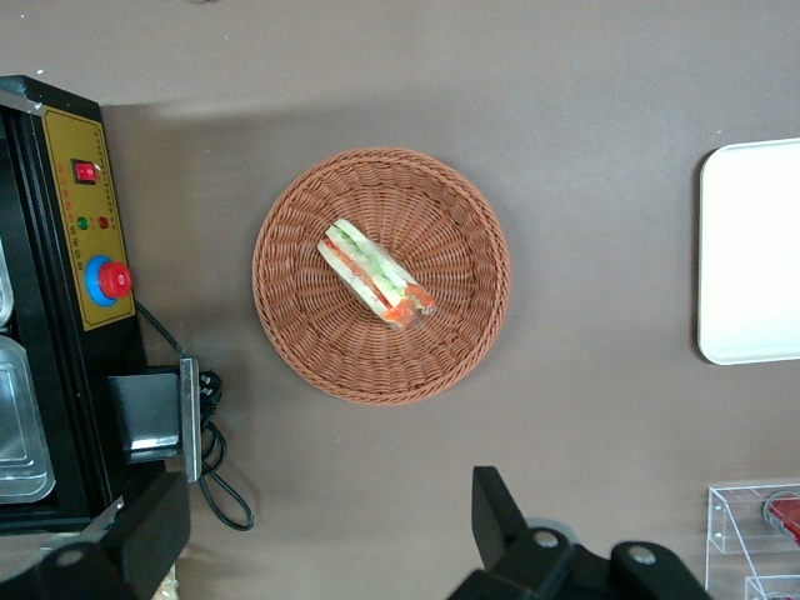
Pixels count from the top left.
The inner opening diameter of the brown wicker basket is 276 mm.
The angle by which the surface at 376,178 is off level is 59 deg.
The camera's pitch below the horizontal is 80 deg.
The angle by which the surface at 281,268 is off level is 55 deg.
